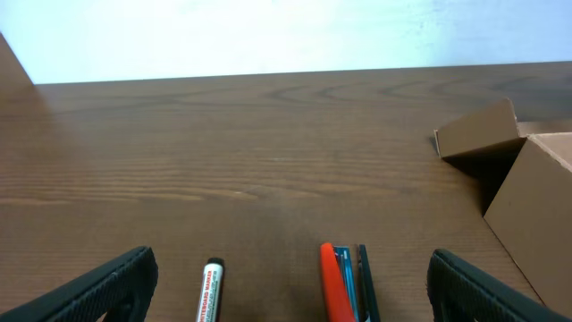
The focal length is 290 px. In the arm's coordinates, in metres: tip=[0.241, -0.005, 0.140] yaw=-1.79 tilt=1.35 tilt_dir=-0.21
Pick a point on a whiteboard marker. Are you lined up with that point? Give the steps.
Whiteboard marker: pixel (209, 299)
Going straight down, the gripper lands: below the picture
Error right in the picture ≈ -0.068 m
Error up in the picture ≈ 0.057 m
Picture right, in the arm's axes = (cos(yaw), sin(yaw)) = (cos(-1.79), sin(-1.79)) = (-0.217, -0.976)
Picture up, in the arm's axes = (-sin(yaw), cos(yaw)) = (0.976, -0.217)
Move = error right × picture right + error up × picture up = -0.068 × (-0.217, -0.976) + 0.057 × (0.976, -0.217) = (0.070, 0.054) m
New position = tip + move = (0.241, -0.005) + (0.070, 0.054) = (0.311, 0.049) m
Length of the move = √(0.070² + 0.054²) = 0.088 m
Lined up (within 0.02 m)? 0.088 ≥ 0.02, so no
